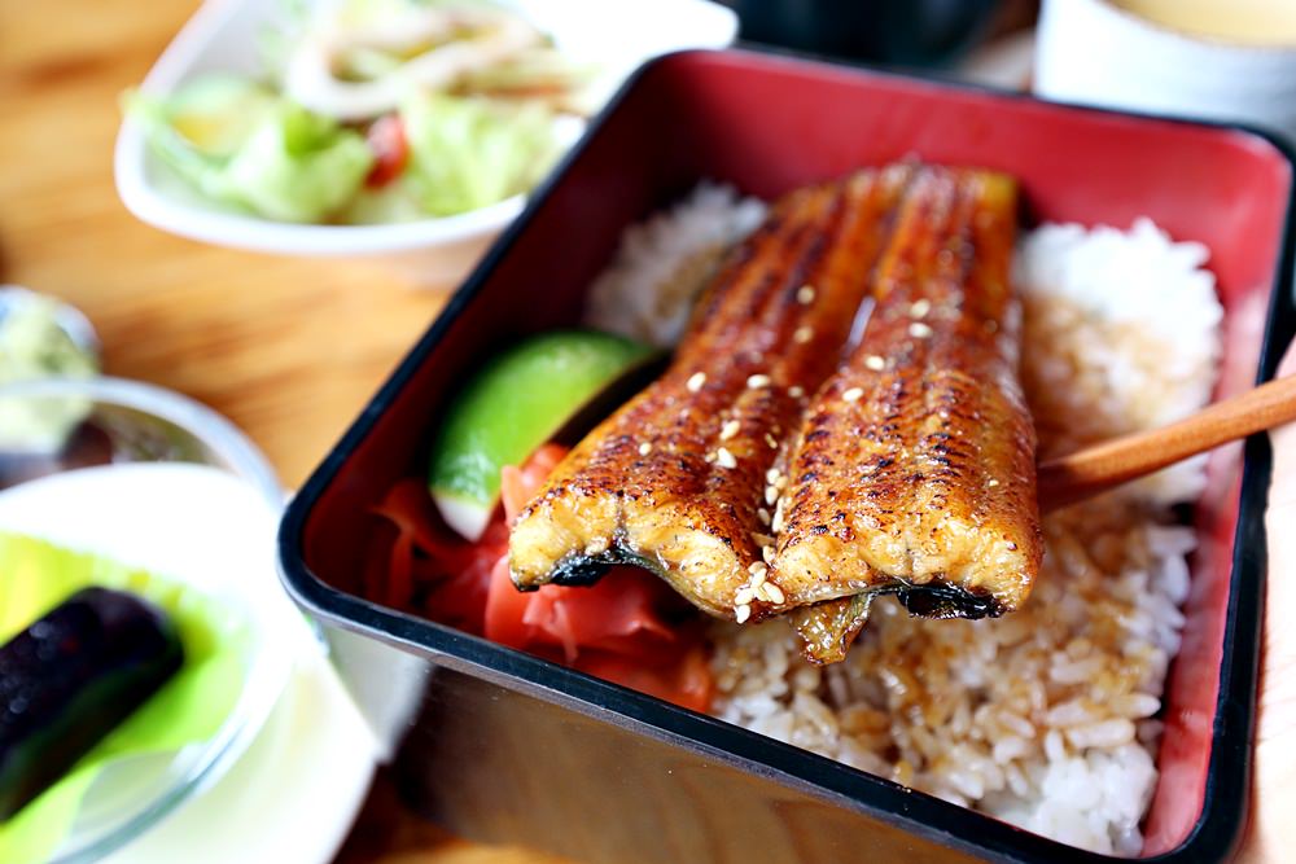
viewer distance to the glazed eel near (x=719, y=413): 32.9 centimetres
sensor-to-grilled eel fillet near (x=922, y=433) distance: 30.7 centimetres
front-most of the point at (x=953, y=118), the point at (x=732, y=667): the point at (x=732, y=667)
estimated 3D distance, the grilled eel fillet near (x=922, y=433) to the glazed eel near (x=719, y=413): 4.3 centimetres
depth reading for the point at (x=624, y=165): 41.7 centimetres
estimated depth of the point at (x=25, y=398): 39.8 centimetres
